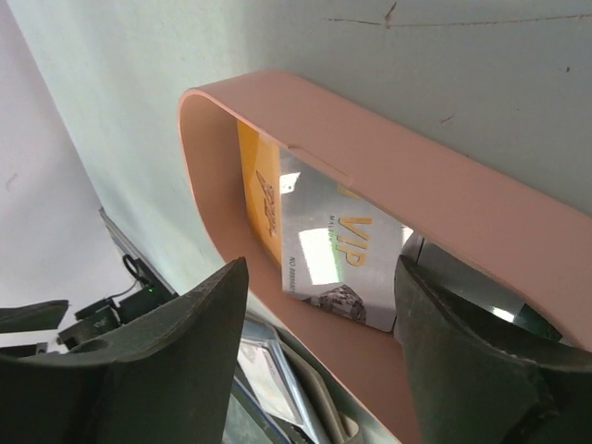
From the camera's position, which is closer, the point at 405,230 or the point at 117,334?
the point at 117,334

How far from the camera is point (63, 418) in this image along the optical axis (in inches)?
1.96

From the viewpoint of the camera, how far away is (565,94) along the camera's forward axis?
9.3cm

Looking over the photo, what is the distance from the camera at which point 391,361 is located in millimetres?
166

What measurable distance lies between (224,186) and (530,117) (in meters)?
0.147

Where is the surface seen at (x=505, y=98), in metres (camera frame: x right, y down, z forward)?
(0.057, -0.034, 0.105)

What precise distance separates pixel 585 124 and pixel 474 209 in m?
0.033

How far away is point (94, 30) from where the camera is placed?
359 millimetres

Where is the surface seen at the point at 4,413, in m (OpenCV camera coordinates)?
(-0.029, 0.019, 0.041)

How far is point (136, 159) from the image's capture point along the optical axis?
447 mm

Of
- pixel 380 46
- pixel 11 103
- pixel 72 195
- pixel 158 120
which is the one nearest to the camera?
pixel 380 46

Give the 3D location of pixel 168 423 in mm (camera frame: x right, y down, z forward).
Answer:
(-23, 36, 73)

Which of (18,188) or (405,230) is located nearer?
(405,230)

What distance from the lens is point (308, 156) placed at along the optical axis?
0.115m

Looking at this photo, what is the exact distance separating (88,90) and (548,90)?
507 millimetres

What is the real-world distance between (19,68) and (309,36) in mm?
757

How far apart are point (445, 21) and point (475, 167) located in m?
0.042

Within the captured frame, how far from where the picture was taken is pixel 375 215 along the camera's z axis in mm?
139

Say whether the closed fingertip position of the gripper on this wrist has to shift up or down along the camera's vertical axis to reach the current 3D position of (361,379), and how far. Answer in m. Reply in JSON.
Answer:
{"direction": "down", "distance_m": 0.048}

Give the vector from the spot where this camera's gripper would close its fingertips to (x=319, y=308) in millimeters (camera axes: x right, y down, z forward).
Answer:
(2, 24, 39)

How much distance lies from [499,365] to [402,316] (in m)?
0.071

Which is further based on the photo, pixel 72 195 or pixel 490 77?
pixel 72 195

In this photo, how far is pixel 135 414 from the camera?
2.41 inches

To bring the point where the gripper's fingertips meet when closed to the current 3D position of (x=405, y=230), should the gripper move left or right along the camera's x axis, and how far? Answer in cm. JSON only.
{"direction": "right", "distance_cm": 2.8}

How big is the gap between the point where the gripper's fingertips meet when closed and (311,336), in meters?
0.047

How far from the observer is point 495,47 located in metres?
0.101

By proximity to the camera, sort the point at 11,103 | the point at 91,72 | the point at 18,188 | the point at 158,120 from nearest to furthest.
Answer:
the point at 158,120
the point at 91,72
the point at 11,103
the point at 18,188
